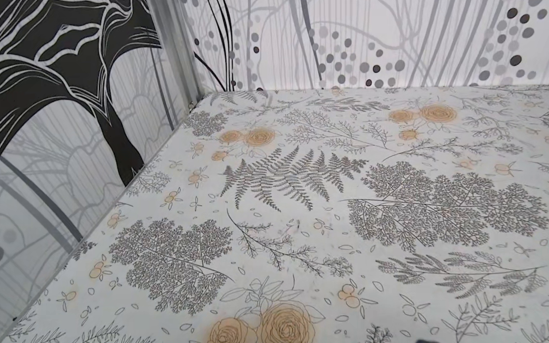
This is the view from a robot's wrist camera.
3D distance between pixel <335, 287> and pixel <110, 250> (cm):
21.0
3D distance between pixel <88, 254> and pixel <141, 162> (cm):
20.3
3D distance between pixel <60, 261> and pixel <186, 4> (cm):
38.6
